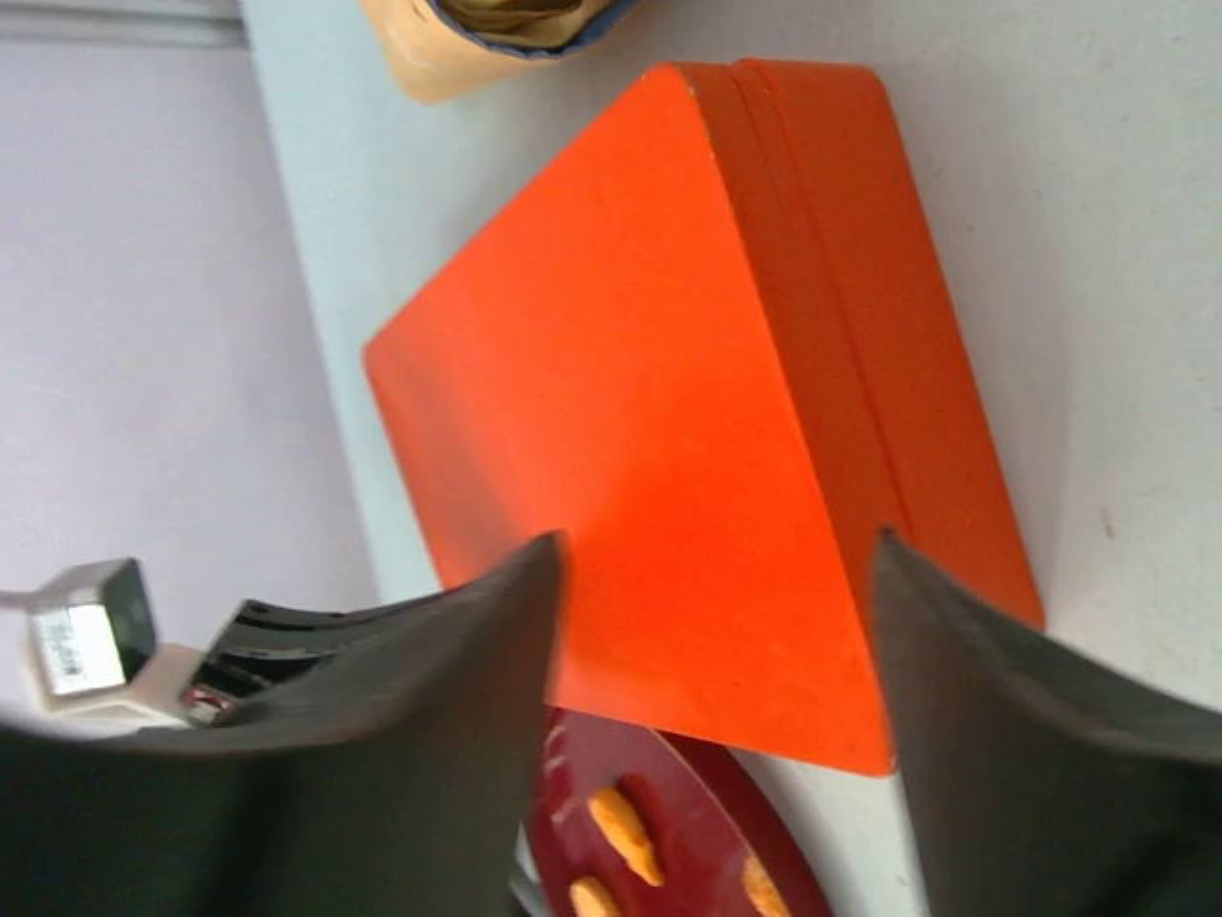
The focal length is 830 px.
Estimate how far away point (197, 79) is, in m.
0.644
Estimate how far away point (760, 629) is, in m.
0.243
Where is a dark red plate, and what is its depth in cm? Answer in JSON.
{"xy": [613, 759], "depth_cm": 49.7}
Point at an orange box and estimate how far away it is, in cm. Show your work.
Location: (669, 371)
Opposite edges: (594, 124), (788, 755)
Size in pixels = √((788 - 594)² + (755 - 124)²) = 660 px
True size ≈ 19.3 cm
Depth = focal length × true size / size in pixels = 830 × 19.3 / 660 = 24.3 cm
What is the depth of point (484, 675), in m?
0.093
